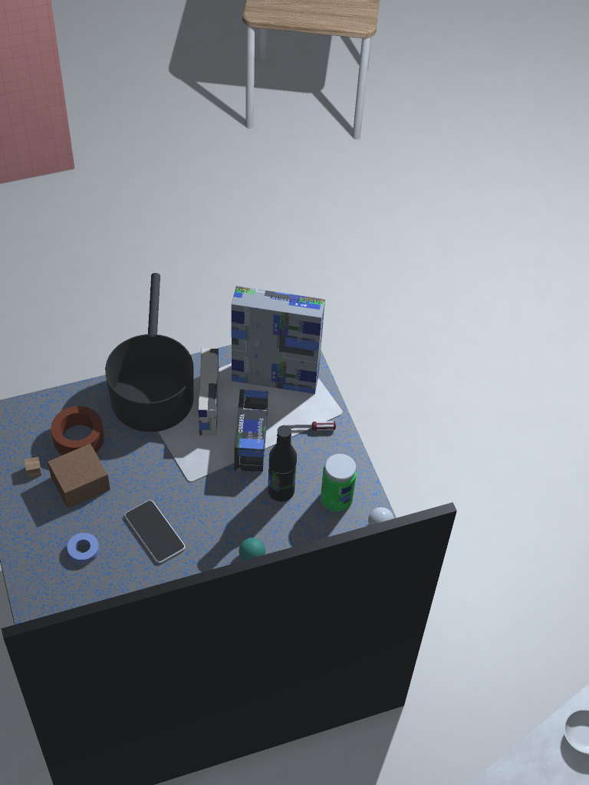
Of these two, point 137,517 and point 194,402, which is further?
point 194,402

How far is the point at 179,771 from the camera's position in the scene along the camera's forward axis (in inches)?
117.17

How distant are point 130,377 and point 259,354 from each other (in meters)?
0.325

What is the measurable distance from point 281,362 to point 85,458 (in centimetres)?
49.8

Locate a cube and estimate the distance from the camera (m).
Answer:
(33, 467), 2.760 m

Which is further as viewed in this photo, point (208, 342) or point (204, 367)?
point (208, 342)

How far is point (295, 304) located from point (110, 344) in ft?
3.913

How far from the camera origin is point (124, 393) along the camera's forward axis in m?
2.920

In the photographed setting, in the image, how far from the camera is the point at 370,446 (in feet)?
11.816

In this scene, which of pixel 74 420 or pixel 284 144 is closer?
pixel 74 420

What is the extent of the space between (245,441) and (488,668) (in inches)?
38.16

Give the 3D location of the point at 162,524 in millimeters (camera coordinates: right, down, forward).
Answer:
(-288, 288, 2710)

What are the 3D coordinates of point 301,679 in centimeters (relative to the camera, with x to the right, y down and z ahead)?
(1.6, 64.1, 278.0)

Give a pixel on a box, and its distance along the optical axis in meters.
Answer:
(276, 339), 2.805 meters

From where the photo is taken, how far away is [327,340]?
3832 millimetres

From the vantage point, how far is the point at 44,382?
12.130 ft

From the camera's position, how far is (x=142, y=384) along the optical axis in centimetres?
293.8

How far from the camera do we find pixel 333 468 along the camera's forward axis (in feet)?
8.745

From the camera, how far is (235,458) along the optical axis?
2.768 meters
